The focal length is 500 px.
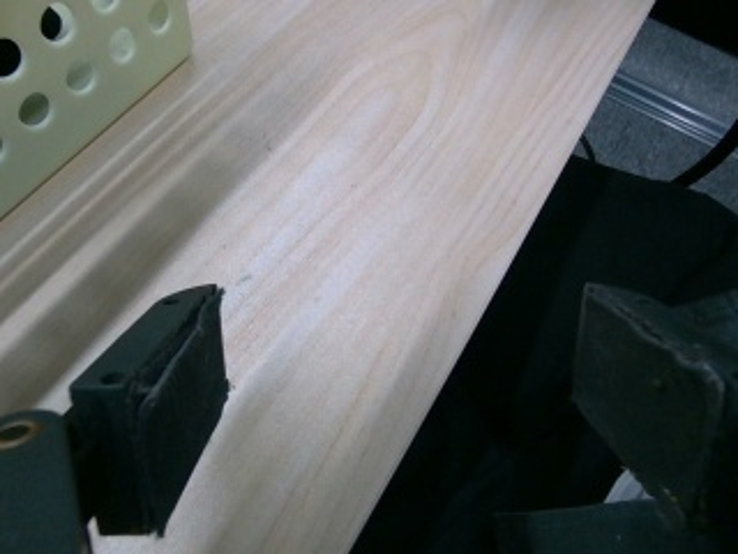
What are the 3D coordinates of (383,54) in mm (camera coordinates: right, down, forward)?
(5, -81, 181)

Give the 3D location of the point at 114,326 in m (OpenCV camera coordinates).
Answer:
(-0.064, 0.012, 0.123)

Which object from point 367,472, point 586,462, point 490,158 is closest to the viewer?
point 367,472

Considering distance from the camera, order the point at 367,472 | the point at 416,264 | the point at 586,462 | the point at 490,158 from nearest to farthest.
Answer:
the point at 367,472 → the point at 416,264 → the point at 490,158 → the point at 586,462

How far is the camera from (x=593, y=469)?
0.234 meters

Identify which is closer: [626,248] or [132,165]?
[132,165]

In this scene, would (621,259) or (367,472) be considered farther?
(621,259)

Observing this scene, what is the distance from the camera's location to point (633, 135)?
1162 millimetres

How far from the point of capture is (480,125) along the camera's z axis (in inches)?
6.77

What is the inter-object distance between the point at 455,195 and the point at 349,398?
0.072 m

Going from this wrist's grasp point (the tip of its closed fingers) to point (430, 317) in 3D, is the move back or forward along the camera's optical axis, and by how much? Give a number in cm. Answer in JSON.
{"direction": "forward", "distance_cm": 2.3}

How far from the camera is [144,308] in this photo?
0.126m

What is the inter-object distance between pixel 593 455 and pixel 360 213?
0.574 ft

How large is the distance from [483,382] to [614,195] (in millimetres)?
143

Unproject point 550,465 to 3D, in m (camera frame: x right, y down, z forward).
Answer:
(0.085, 0.089, 0.237)

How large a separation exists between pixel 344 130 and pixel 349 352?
0.245 feet

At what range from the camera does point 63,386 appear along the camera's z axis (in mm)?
115

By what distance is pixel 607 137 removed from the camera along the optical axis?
3.758ft

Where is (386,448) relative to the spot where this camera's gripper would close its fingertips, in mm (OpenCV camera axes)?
(-3, 34, 6)

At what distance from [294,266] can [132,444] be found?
81 mm

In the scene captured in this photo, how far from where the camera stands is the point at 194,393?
7.8 centimetres

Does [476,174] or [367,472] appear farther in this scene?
[476,174]

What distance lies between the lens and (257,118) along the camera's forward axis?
15.9 centimetres

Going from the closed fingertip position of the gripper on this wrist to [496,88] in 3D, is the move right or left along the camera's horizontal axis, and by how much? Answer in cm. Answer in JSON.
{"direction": "right", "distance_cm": 3.9}

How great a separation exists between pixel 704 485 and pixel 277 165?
12.8 cm

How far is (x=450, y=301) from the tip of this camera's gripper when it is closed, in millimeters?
30

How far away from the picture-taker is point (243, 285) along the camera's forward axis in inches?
5.25
